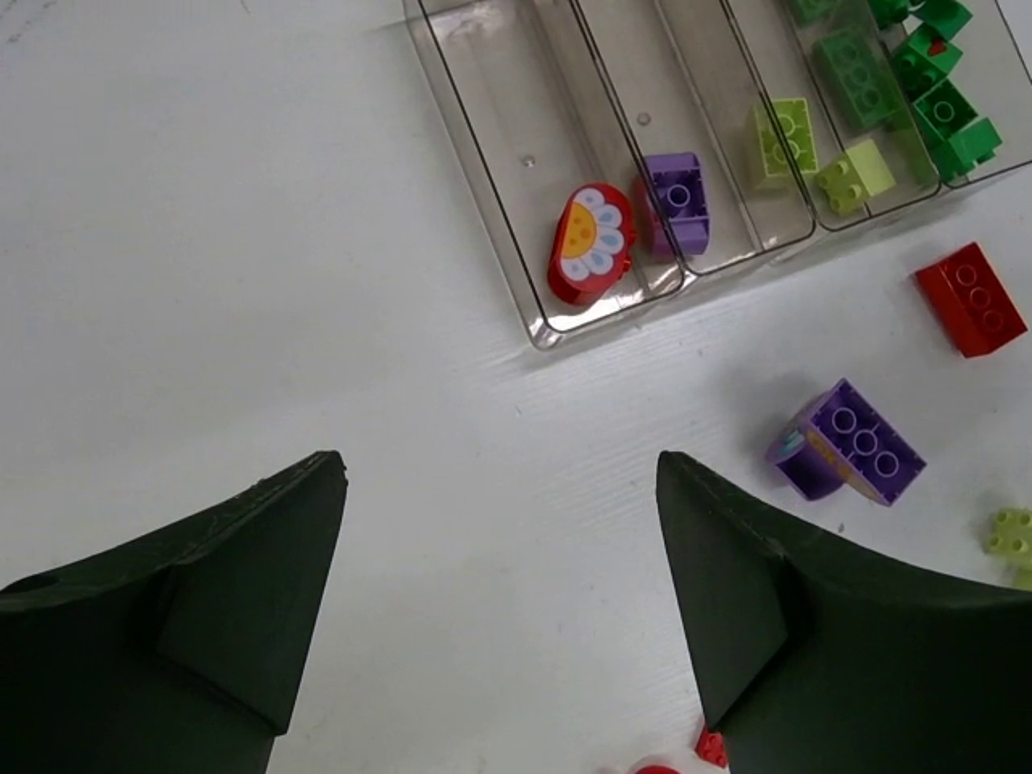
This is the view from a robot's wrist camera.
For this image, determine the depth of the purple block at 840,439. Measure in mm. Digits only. 334
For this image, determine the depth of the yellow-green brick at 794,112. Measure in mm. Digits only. 382
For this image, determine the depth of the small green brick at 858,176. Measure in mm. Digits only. 369
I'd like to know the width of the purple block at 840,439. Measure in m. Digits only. 0.064
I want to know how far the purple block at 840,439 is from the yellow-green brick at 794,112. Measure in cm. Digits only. 20.3
